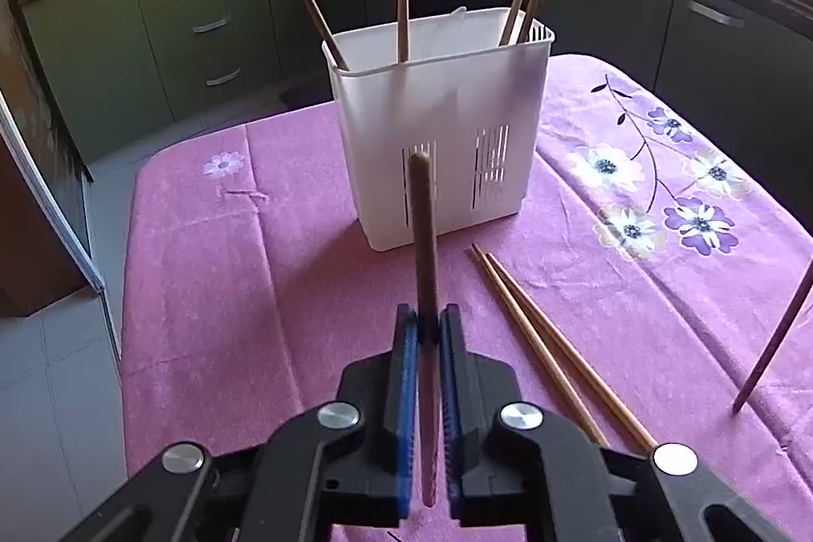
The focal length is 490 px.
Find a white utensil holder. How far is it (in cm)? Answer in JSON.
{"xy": [463, 102], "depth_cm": 30.8}
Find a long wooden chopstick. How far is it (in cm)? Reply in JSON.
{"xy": [526, 302], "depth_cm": 33.8}
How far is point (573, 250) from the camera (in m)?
0.376
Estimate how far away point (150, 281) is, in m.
0.358
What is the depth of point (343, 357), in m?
0.312
